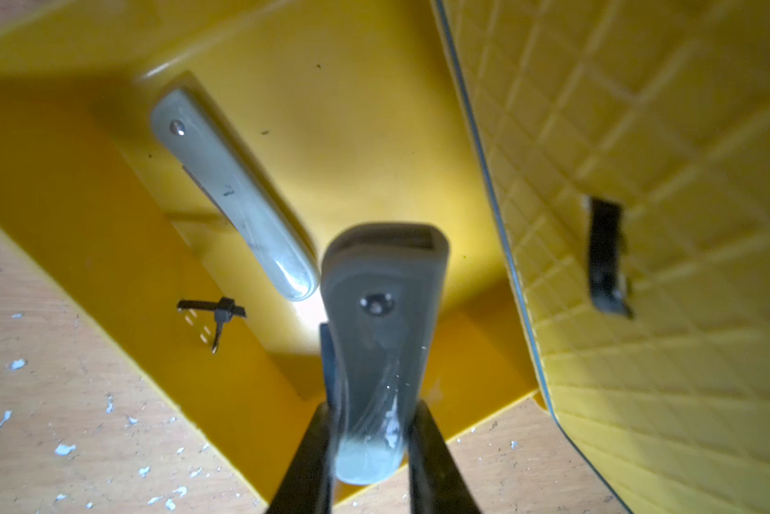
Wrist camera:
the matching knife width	2.1 centimeters
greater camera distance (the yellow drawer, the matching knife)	the matching knife
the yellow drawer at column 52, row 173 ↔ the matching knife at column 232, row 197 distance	5.9 centimeters
